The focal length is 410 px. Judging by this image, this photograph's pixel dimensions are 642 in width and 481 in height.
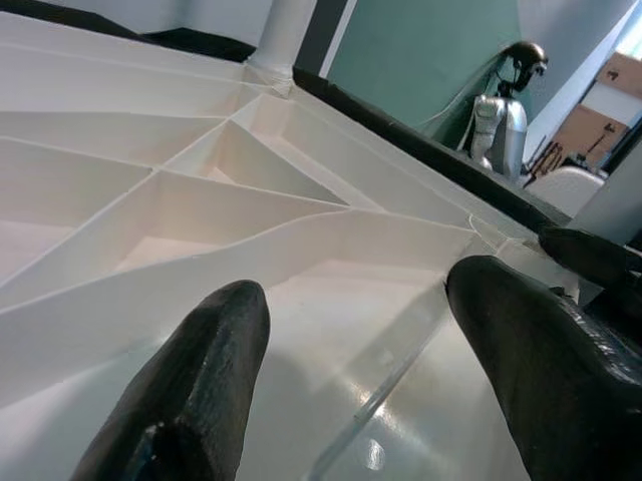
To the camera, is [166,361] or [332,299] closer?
[166,361]

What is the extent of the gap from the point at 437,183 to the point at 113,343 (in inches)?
9.13

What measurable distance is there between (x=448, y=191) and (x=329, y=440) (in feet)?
0.676

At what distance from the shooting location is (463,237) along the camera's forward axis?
0.230 meters

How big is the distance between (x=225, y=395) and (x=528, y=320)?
0.182 feet

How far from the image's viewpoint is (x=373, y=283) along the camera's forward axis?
0.693 feet

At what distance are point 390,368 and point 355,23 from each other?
2.942 feet

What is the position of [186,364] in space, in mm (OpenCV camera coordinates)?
(-22, 20, 64)

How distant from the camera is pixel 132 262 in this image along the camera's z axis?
152 millimetres

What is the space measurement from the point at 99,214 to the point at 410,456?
0.425 ft

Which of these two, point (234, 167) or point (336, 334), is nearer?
point (336, 334)

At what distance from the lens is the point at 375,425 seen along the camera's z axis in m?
0.138

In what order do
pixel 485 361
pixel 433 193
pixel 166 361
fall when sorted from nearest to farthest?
1. pixel 166 361
2. pixel 485 361
3. pixel 433 193

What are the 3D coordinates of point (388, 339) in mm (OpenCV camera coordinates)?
(28, 44, 180)

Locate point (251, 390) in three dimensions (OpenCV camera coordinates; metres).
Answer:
(-0.015, 0.031, 0.085)

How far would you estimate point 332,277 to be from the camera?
0.202m

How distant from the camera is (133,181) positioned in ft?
0.524

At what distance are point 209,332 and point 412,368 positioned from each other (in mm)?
117

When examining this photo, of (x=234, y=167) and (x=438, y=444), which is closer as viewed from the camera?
(x=438, y=444)

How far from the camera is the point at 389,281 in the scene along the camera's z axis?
0.218m

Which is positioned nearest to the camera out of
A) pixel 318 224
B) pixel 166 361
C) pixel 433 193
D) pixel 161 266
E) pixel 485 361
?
pixel 166 361

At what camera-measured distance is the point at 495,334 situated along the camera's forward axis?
0.084 m

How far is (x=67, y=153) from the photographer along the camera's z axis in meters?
0.148
